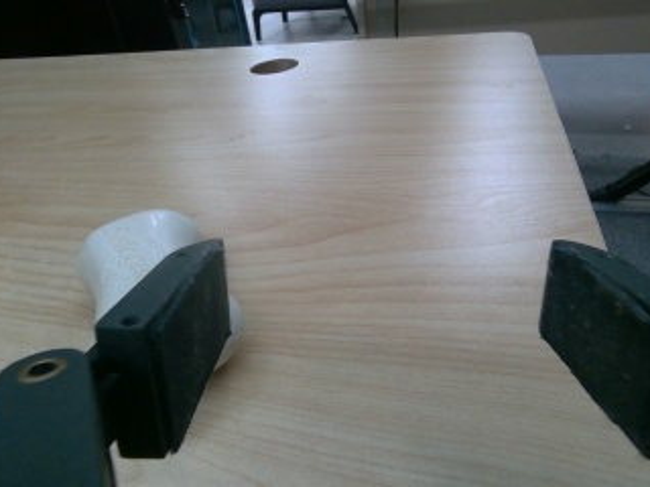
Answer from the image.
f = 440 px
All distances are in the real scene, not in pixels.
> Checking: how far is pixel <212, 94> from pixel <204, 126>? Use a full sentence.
The distance of pixel <212, 94> from pixel <204, 126> is about 7.9cm.
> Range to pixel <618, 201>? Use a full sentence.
Along the camera's viewing axis, pixel <618, 201> is 110.9cm out.
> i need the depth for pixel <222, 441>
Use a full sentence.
The camera is separated from pixel <222, 441> by 13.7cm.
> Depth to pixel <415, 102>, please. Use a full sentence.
Seen from the camera, pixel <415, 102> lies at a depth of 32.5cm.
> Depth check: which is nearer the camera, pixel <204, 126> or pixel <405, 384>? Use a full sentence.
Of pixel <204, 126> and pixel <405, 384>, nearest the camera position is pixel <405, 384>.
